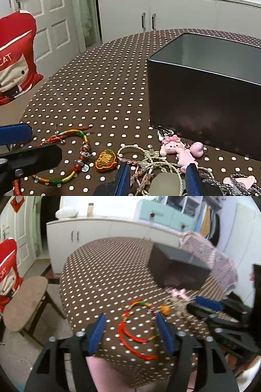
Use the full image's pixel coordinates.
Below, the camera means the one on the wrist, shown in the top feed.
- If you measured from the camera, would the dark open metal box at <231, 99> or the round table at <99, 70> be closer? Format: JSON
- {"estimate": "dark open metal box"}
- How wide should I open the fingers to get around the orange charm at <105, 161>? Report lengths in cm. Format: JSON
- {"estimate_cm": 1.9}
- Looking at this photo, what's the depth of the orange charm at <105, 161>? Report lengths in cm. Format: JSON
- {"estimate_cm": 15.1}
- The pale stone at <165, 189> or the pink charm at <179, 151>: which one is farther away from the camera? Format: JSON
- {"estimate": "pink charm"}
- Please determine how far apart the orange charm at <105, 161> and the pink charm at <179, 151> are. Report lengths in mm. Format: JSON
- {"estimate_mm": 59}
